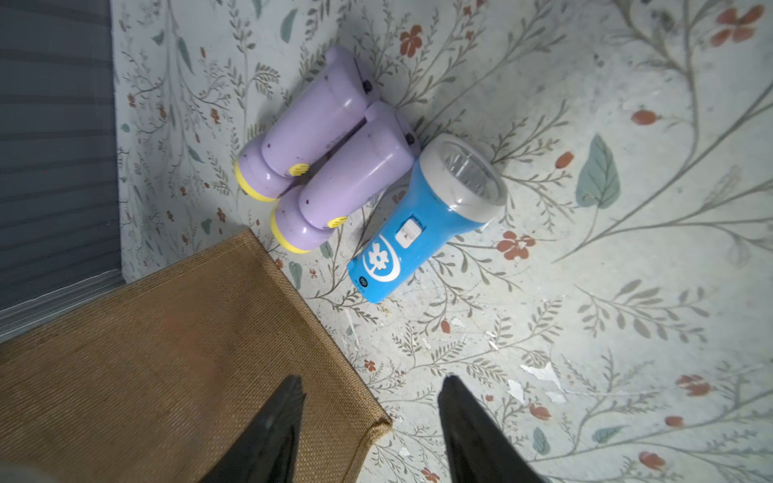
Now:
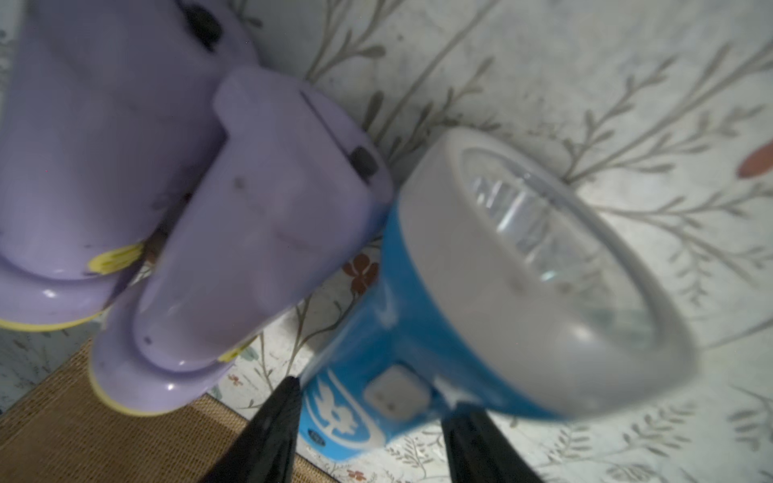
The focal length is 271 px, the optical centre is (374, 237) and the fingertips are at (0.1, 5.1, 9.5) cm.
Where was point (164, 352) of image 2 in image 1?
[310, 212]
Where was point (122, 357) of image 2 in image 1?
[293, 209]
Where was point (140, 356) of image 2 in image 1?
[300, 212]
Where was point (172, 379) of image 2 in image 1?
[308, 227]
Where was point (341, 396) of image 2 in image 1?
[383, 244]
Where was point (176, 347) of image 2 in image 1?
[318, 209]
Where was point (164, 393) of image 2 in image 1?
[303, 234]
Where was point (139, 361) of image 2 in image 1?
[299, 213]
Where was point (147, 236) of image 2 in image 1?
[314, 162]
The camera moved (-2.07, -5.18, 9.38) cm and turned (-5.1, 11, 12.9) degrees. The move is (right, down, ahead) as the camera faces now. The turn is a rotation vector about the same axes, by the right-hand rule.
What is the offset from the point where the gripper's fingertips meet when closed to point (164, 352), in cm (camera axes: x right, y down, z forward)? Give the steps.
In image 1: (310, 212)
Lens distortion: small
Without the rotation = (310, 212) rotated by (5.1, -11, -12.9) degrees = (244, 207)
Shift in y = 207 - 352 = -145 px
Pixels from centre = 207 - 237 = -30 px
Depth = (focal length × move down - pixels from centre × move ahead) / shift = (271 × (-5.18) - (-30) × 9.38) / (-145) = (-1403.78 - (-281.4)) / (-145) = -1122.38 / (-145) = 7.7 cm
Right of the camera ≈ -6.0 cm
Down from the camera ≈ 3.1 cm
From the fingertips = (right, down, depth) - fingertips = (-6.0, 3.1, 7.7) - (0.1, 5.1, 9.5) = (-6.1, -2.0, -1.8) cm
Is that point where the fingertips would close? no
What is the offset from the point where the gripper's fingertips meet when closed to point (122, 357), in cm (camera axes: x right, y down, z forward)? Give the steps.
In image 1: (293, 209)
Lens distortion: small
Without the rotation = (293, 209) rotated by (5.1, -11, -12.9) degrees = (224, 208)
Shift in y = 208 - 357 = -149 px
Pixels from centre = 208 - 237 = -29 px
Depth = (focal length × move down - pixels from centre × move ahead) / shift = (271 × (-5.18) - (-29) × 9.38) / (-149) = (-1403.78 - (-272.02)) / (-149) = -1131.76 / (-149) = 7.6 cm
Right of the camera ≈ -7.1 cm
Down from the camera ≈ 3.2 cm
From the fingertips = (right, down, depth) - fingertips = (-7.1, 3.2, 7.6) - (0.1, 5.1, 9.5) = (-7.2, -1.9, -1.9) cm
Is that point where the fingertips would close? no
